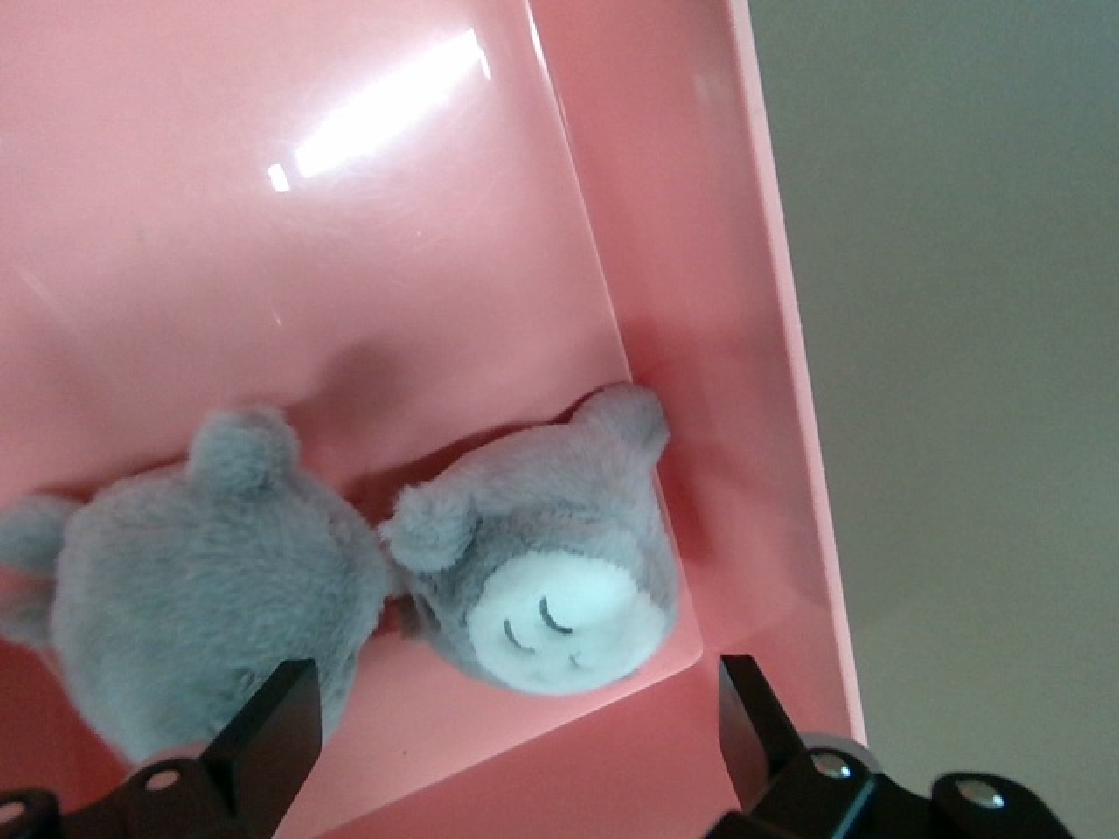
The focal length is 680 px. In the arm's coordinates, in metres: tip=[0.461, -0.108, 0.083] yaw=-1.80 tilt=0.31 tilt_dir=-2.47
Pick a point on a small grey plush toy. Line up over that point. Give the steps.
Small grey plush toy: at (534, 551)
Going straight down, the gripper lands at: (509, 637)
Offset right in the picture ≈ 0.008 m
Offset up in the picture ≈ 0.024 m
Picture right, in the arm's axes = (cos(yaw), sin(yaw)) = (cos(-1.80), sin(-1.80)) = (-0.227, -0.974)
Picture up, in the arm's axes = (-sin(yaw), cos(yaw)) = (0.974, -0.227)
Move = offset right · picture right + offset up · picture up = 0.008 · (-0.227, -0.974) + 0.024 · (0.974, -0.227) = (0.022, -0.013) m
Target = tip + move = (0.461, -0.108) + (0.022, -0.013) = (0.483, -0.121) m
Length of the move = √(0.022² + (-0.013)²) = 0.026 m
Lined up to begin with (within 0.02 m)? 0.026 ≥ 0.02, so no
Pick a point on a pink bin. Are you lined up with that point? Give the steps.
Pink bin: at (403, 222)
Going straight down, the gripper lands at: (509, 637)
Offset right in the picture ≈ -0.017 m
Offset up in the picture ≈ 0.103 m
Picture right, in the arm's axes = (cos(yaw), sin(yaw)) = (cos(-1.80), sin(-1.80)) = (-0.227, -0.974)
Picture up, in the arm's axes = (-sin(yaw), cos(yaw)) = (0.974, -0.227)
Move = offset right · picture right + offset up · picture up = -0.017 · (-0.227, -0.974) + 0.103 · (0.974, -0.227) = (0.104, -0.007) m
Target = tip + move = (0.461, -0.108) + (0.104, -0.007) = (0.565, -0.115) m
Length of the move = √(0.104² + (-0.007)²) = 0.104 m
Lined up (within 0.02 m)? 0.104 ≥ 0.02, so no
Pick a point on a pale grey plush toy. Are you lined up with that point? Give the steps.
Pale grey plush toy: at (203, 572)
Going straight down, the gripper lands at: (509, 637)
Offset right in the picture ≈ -0.074 m
Offset up in the picture ≈ 0.021 m
Picture right, in the arm's axes = (cos(yaw), sin(yaw)) = (cos(-1.80), sin(-1.80)) = (-0.227, -0.974)
Picture up, in the arm's axes = (-sin(yaw), cos(yaw)) = (0.974, -0.227)
Move = offset right · picture right + offset up · picture up = -0.074 · (-0.227, -0.974) + 0.021 · (0.974, -0.227) = (0.037, 0.067) m
Target = tip + move = (0.461, -0.108) + (0.037, 0.067) = (0.498, -0.041) m
Length of the move = √(0.037² + 0.067²) = 0.077 m
Lined up (within 0.02 m)? 0.077 ≥ 0.02, so no
